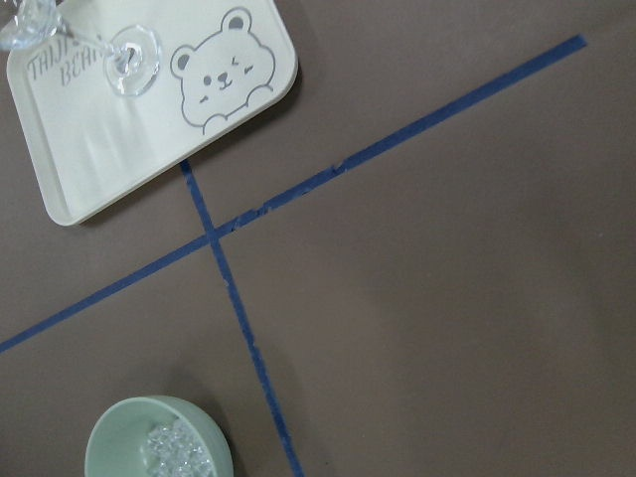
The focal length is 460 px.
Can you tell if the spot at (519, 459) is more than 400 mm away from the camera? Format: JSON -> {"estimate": false}
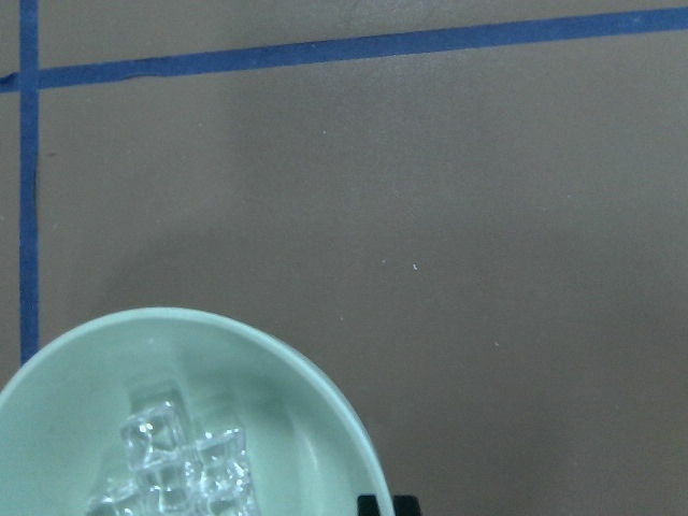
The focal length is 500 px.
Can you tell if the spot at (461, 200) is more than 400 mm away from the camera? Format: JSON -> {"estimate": false}
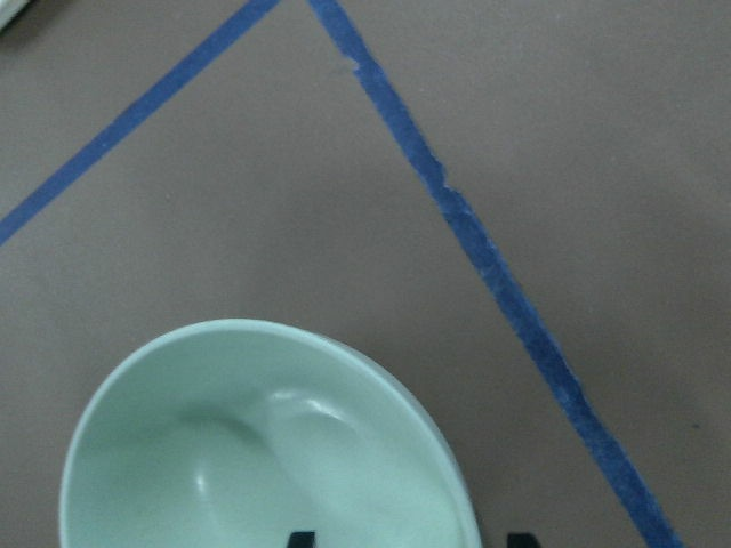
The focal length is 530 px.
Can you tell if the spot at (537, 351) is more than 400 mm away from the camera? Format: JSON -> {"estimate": false}
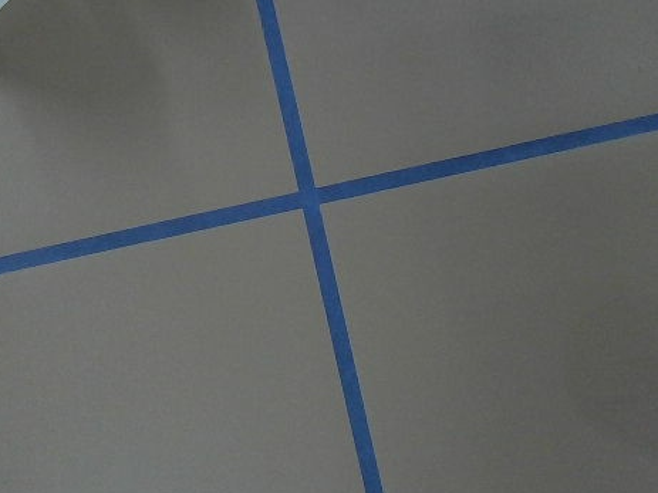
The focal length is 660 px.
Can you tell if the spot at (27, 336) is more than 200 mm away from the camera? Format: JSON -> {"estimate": true}
